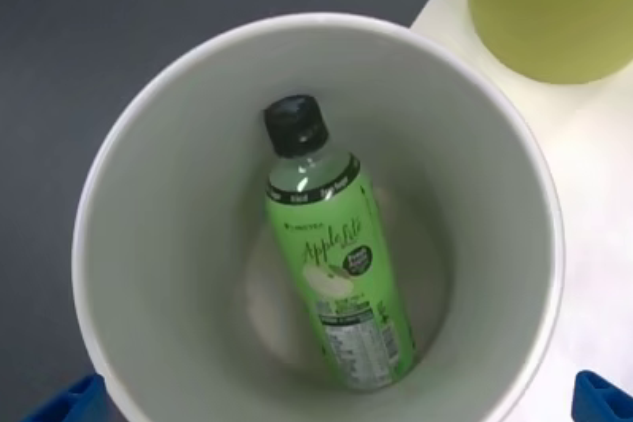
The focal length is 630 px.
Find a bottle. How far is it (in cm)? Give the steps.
Pixel: (327, 222)
Opposite edges: (285, 258), (382, 226)
Size in the image = sqrt((382 - 285)^2 + (258 - 226)^2) = 102 px
Physical size: about 5.9 cm
Distance = focal length * physical size / size in the image = 630 * 5.9 / 102 = 36.4 cm
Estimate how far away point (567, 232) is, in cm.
48.4
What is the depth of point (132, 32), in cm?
135.5
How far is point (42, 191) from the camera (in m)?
1.299
